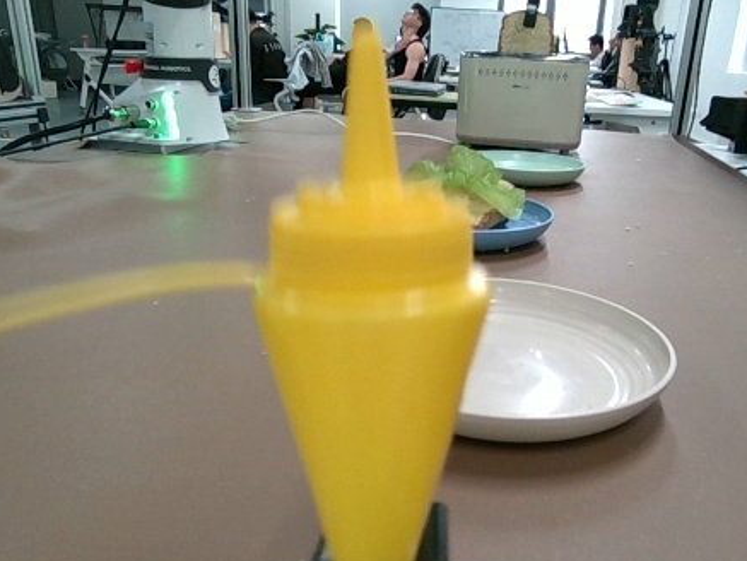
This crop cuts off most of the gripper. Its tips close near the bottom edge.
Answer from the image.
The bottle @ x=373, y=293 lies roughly 0.082m from the fingertips.
